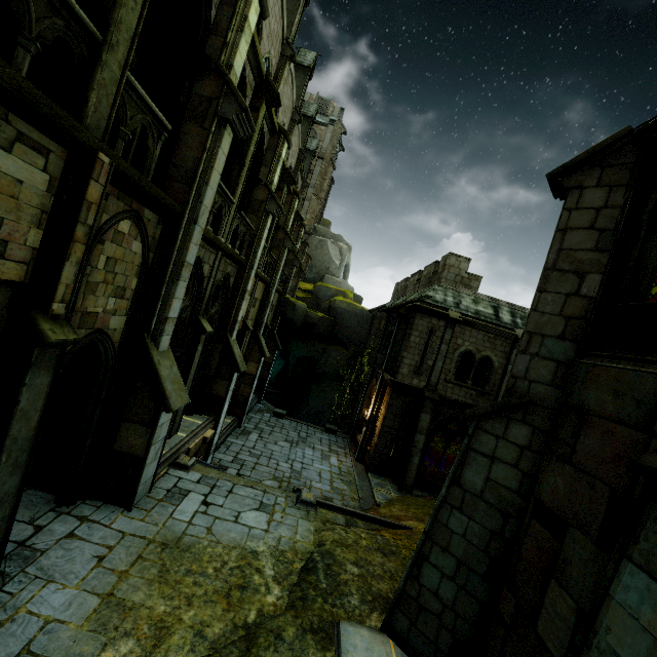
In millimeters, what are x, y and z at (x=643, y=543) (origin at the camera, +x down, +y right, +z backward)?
(1938, 2836, -2961)

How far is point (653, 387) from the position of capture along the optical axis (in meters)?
3.63

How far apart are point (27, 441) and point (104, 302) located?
250cm

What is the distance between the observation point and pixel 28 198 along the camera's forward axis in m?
4.05

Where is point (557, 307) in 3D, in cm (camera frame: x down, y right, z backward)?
(-33, 358, -512)

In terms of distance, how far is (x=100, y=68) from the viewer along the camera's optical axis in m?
4.39

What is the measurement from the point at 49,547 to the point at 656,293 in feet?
34.3

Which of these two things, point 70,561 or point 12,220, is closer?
point 12,220

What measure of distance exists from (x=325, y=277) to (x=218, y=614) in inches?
1363

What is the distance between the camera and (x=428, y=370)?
17750mm

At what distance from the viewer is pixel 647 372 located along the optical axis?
3742 millimetres

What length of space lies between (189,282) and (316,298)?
78.2 ft

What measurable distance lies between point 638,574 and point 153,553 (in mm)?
7373

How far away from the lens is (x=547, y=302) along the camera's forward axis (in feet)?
17.2

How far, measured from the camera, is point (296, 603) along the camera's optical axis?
614 cm

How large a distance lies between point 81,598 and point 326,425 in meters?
19.1

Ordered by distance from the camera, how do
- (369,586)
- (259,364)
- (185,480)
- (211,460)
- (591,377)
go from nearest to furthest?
(591,377) → (369,586) → (185,480) → (211,460) → (259,364)

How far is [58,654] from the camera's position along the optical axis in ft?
14.3

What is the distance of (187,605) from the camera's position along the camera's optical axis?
5.57 metres

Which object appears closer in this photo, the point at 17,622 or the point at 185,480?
the point at 17,622

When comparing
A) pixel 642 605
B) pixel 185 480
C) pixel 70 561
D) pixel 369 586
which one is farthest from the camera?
pixel 185 480

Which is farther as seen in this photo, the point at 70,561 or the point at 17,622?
the point at 70,561

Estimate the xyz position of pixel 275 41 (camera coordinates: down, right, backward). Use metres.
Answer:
(-15.69, -2.89, -17.97)
